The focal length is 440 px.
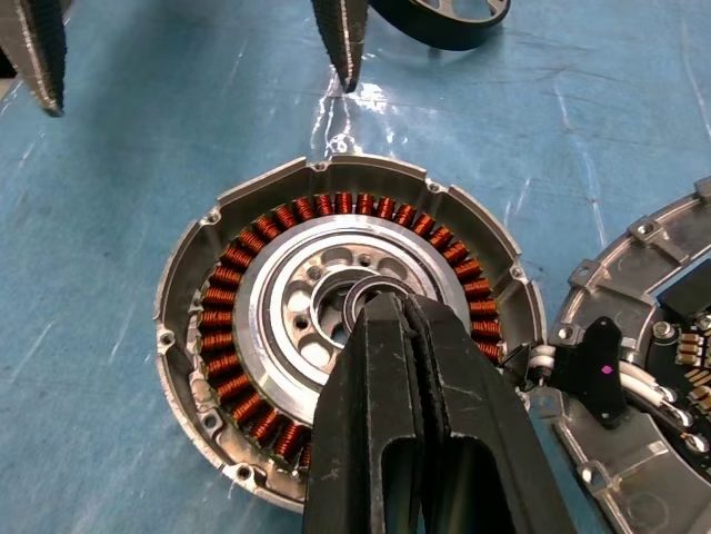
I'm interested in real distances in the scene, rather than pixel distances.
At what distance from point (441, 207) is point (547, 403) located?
6.1cm

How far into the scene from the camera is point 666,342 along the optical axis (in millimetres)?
94

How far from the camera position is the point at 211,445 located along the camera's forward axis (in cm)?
9.2

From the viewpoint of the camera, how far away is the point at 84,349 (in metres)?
0.13

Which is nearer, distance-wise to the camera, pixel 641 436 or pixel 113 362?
pixel 641 436

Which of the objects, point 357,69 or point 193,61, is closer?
point 357,69

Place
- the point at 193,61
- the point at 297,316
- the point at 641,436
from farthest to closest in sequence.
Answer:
the point at 193,61, the point at 297,316, the point at 641,436

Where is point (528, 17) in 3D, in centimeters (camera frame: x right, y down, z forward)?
(9.8, -14.1, 24.3)

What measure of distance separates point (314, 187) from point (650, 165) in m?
0.16

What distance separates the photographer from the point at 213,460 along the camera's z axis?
8.9cm

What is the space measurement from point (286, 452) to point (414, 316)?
42mm

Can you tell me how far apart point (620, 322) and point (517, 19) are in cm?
20.9

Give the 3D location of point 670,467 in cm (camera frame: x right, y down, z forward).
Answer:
(5.7, 3.5, 7.9)

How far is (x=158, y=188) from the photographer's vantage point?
0.537 ft

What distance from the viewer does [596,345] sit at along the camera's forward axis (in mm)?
97

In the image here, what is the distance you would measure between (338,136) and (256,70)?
5.4 centimetres

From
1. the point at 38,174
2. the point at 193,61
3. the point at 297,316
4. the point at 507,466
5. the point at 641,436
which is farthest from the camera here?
the point at 193,61

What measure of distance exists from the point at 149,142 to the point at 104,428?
108 mm

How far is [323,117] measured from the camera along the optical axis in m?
0.19

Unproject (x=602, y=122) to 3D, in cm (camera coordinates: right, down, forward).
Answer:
(11.8, -7.0, 20.7)

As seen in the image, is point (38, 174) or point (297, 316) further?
point (38, 174)

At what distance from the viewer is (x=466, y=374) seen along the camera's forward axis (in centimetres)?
6.8

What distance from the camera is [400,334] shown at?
3.18 inches
